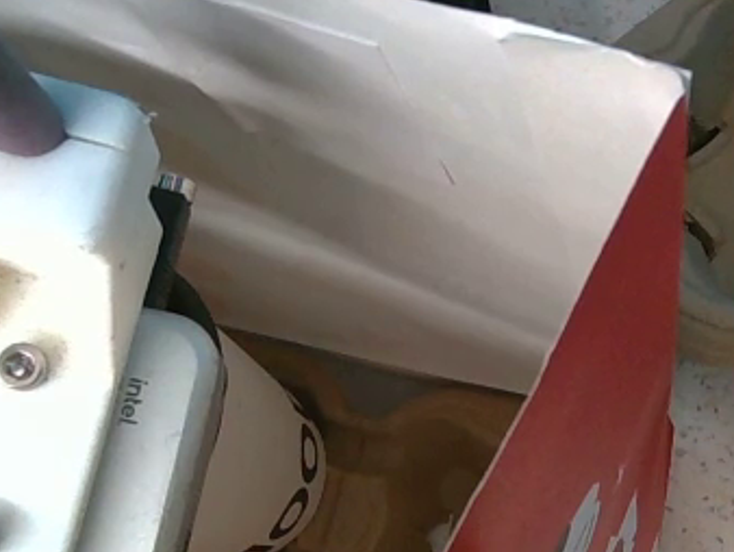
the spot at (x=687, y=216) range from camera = 27.7cm
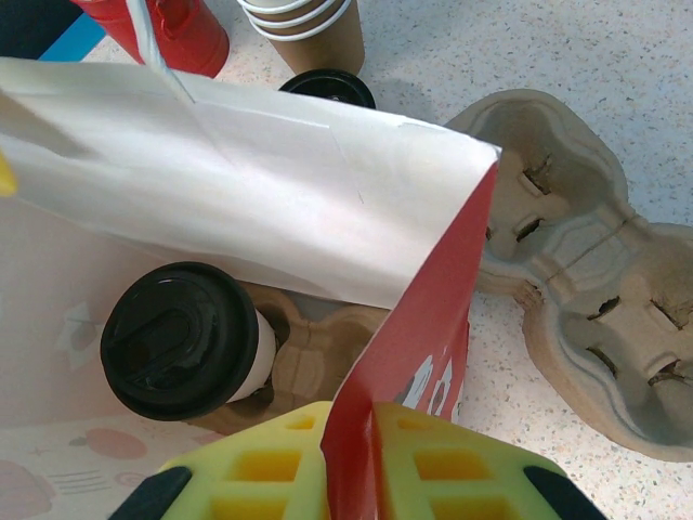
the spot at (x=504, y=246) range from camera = 27.0cm
